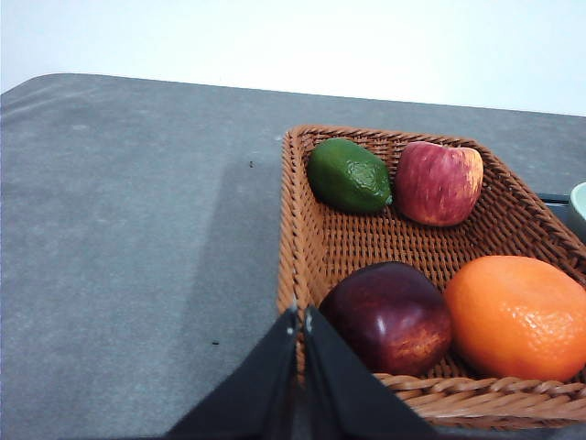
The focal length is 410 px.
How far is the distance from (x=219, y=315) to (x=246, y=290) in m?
0.03

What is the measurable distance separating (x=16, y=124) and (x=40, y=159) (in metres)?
0.11

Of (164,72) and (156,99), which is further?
(164,72)

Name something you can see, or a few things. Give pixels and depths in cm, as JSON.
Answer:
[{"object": "red apple", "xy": [439, 181], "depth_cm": 33.0}, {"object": "dark plum-coloured fruit", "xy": [391, 316], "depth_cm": 19.8}]

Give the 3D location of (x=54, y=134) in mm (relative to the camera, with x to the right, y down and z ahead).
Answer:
(-286, -97, 479)

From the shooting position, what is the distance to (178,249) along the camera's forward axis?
0.33m

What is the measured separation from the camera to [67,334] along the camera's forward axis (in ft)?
0.83

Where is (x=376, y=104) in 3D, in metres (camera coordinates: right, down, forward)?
(0.120, -0.190, 0.693)

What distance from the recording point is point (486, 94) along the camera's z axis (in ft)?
2.36

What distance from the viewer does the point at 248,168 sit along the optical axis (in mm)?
457

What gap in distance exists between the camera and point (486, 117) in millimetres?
689

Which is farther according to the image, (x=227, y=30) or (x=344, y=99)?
(x=344, y=99)

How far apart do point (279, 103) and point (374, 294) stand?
506 millimetres

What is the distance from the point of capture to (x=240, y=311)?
0.28m

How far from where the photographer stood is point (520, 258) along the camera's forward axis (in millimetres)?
244

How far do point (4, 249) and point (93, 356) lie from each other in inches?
5.27

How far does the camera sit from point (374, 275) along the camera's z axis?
216 mm

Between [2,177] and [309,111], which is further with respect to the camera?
[309,111]
